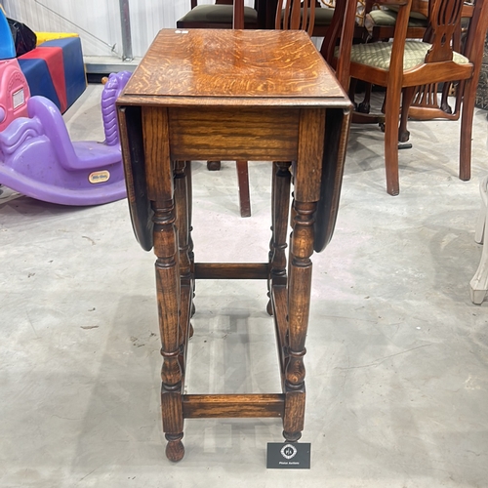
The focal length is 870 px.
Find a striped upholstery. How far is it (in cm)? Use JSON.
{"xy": [385, 55], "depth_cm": 289.9}
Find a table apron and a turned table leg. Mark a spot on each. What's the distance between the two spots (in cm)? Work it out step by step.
Table apron: at (234, 133), depth ≈ 147.4 cm
Turned table leg: at (169, 325), depth ≈ 163.3 cm
Offset in the image plane ≈ 36.1 cm
Depth offset = 163.3 − 147.4 = 15.9 cm
Straight-line distance = √(offset in the image plane² + depth offset²) = √(36.1² + 15.9²) = 39.4 cm
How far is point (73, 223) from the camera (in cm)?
269.5
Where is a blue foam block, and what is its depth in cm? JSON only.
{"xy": [71, 65], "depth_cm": 416.0}
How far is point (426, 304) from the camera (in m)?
2.249
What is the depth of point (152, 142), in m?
1.463
